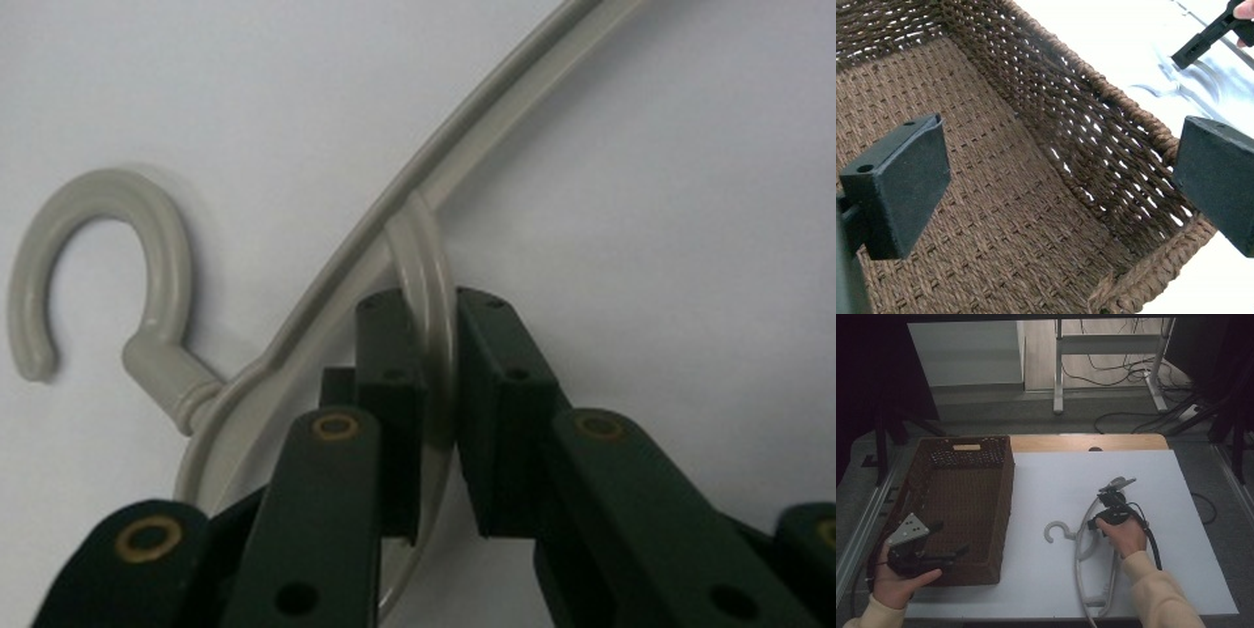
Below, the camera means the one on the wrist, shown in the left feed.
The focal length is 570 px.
Operator: depth from camera for the surface at (803, 132)
Report lengths in millimeters. Answer in a sentence.
Robot: It's about 100 millimetres away.
Operator: Work out how far the surface at (370, 341) is from the surface at (803, 132). Report lengths in millimeters. Tell me briefly.
Robot: ~81 millimetres
Operator: Compare the depth of the surface at (118, 569) and the surface at (370, 341). Which is farther? Tell me briefly.
Robot: the surface at (370, 341)
Operator: Can you tell if the surface at (336, 48) is closer to the camera than the surface at (432, 153)?
Robot: No
Operator: distance camera the surface at (183, 233)
Report lengths in millimeters. Answer in a sentence.
Robot: I'd say 135 millimetres.
Operator: Tell me how far it is between the surface at (183, 233) and the surface at (118, 569). Report lengths in millimeters. Tell me briefly.
Robot: Somewhere around 100 millimetres.
